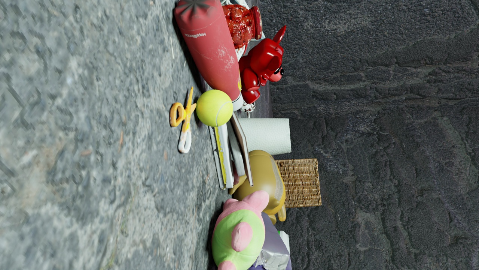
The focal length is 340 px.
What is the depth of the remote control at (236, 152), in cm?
80.5
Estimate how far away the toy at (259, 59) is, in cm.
96.0
